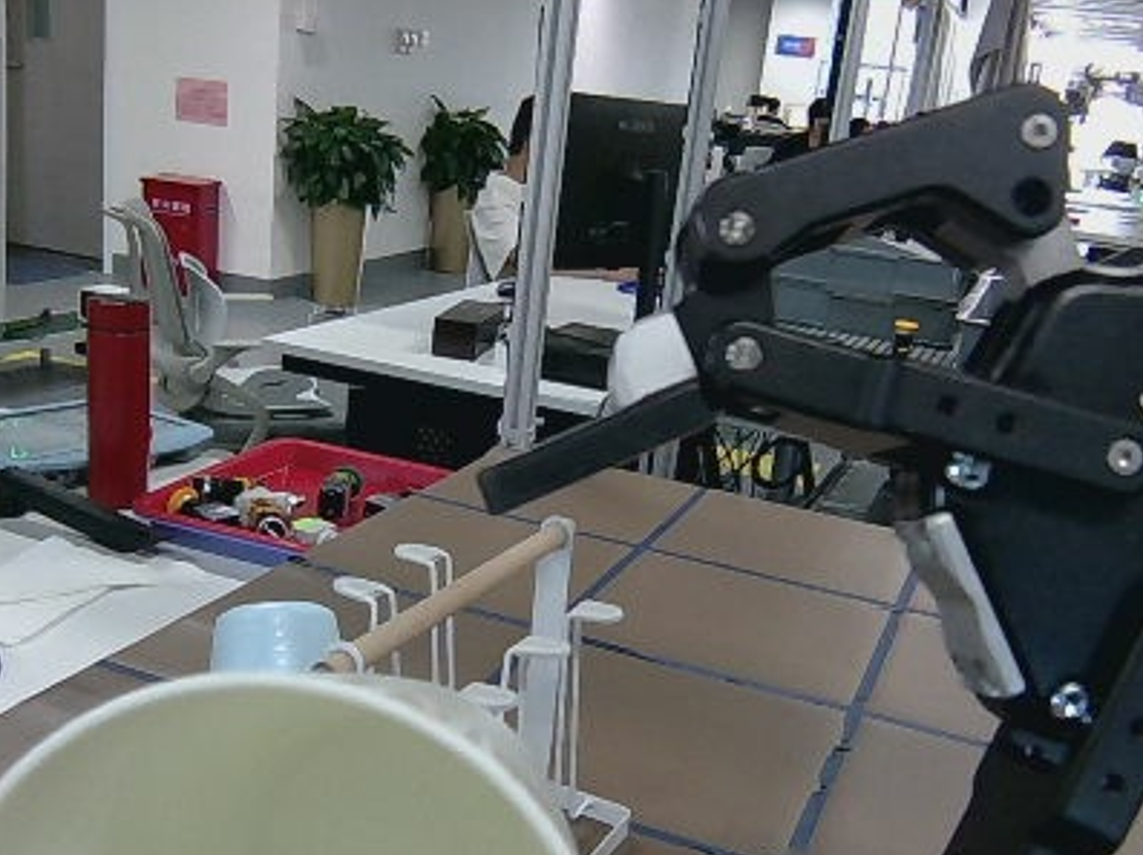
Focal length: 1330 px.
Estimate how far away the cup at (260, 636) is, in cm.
62.2
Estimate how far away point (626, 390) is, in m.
0.204
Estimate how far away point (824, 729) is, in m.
0.929
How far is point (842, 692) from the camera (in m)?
0.994
